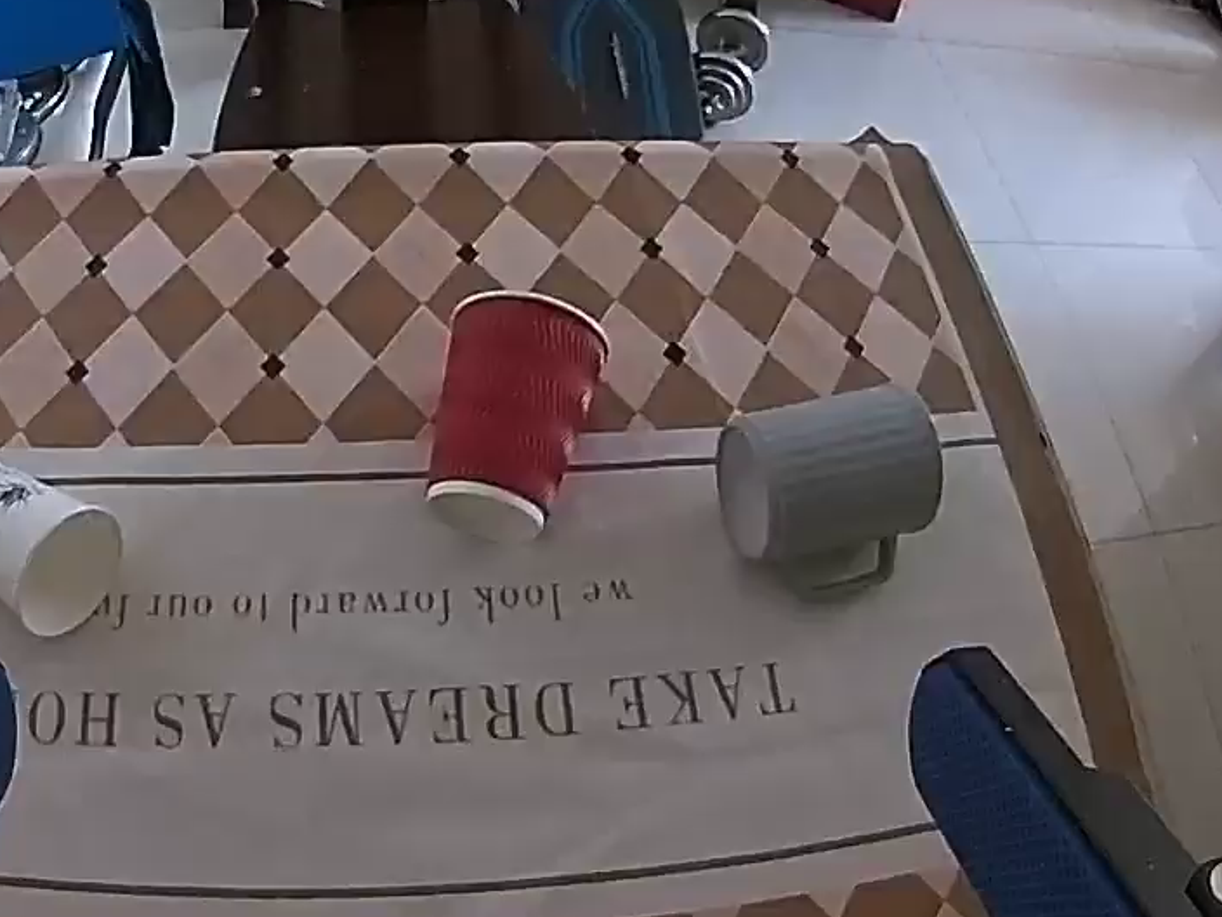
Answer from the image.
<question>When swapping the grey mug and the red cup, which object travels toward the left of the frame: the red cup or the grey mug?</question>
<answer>The grey mug</answer>
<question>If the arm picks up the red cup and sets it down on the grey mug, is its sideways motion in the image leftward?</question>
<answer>No</answer>
